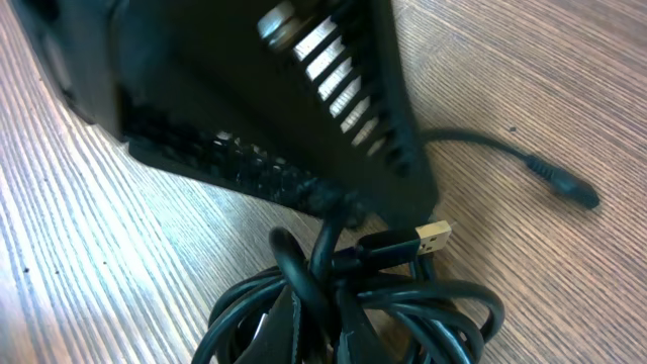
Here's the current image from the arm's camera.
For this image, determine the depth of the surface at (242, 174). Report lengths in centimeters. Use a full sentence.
The surface at (242, 174) is at a depth of 9.1 centimeters.

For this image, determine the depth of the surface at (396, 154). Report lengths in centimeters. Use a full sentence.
The surface at (396, 154) is at a depth of 8.5 centimeters.

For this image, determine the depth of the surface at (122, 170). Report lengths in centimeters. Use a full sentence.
The surface at (122, 170) is at a depth of 23.3 centimeters.

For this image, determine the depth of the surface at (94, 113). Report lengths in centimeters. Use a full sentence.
The surface at (94, 113) is at a depth of 8.0 centimeters.

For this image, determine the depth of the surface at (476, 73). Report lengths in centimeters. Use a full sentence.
The surface at (476, 73) is at a depth of 19.3 centimeters.

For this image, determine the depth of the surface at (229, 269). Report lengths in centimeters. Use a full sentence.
The surface at (229, 269) is at a depth of 19.6 centimeters.

